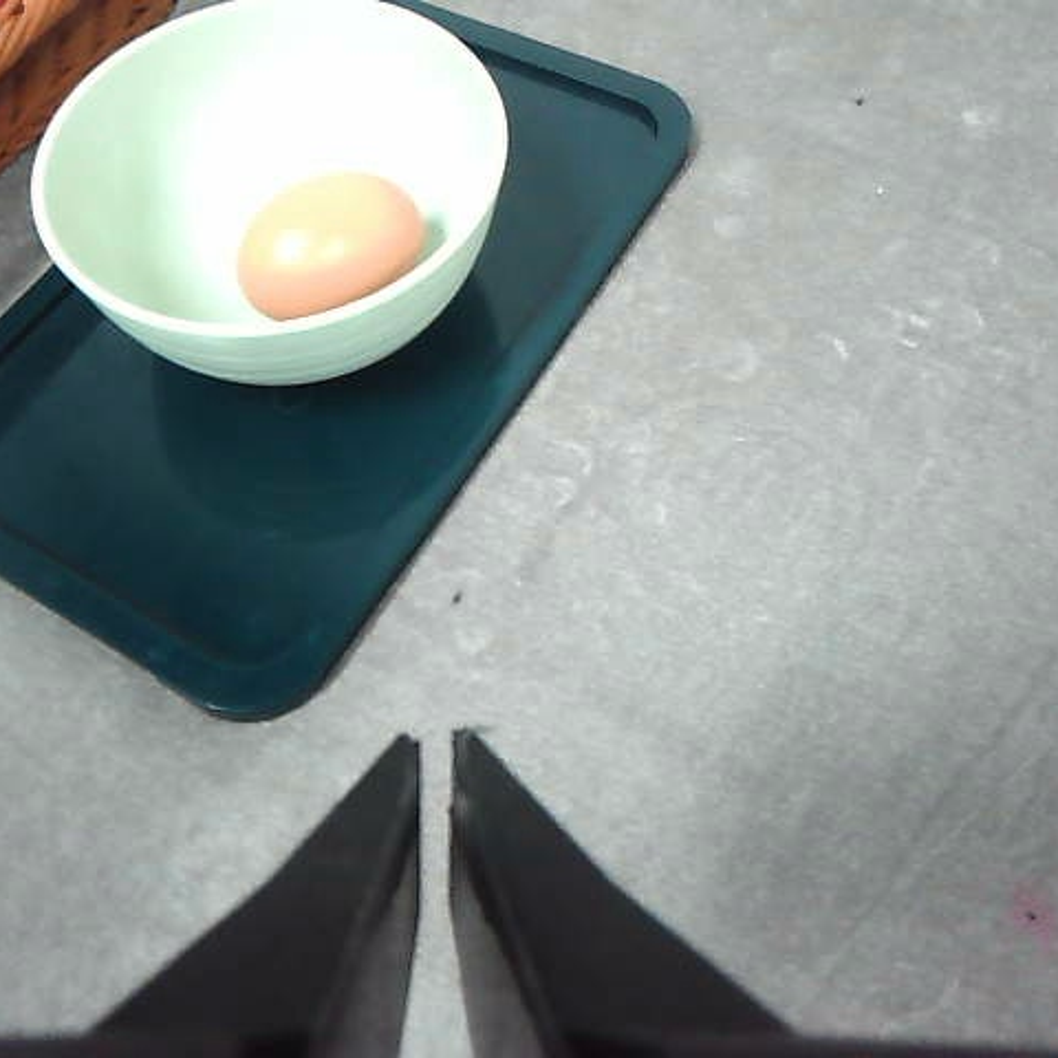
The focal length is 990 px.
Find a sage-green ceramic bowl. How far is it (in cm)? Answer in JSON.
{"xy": [241, 100], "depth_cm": 32.3}
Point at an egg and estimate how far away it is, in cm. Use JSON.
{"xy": [338, 236], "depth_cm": 28.5}
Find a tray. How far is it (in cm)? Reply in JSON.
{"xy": [221, 527], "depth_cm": 29.2}
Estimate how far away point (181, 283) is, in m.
0.32
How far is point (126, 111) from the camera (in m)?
0.30
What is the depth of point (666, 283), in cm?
32.8
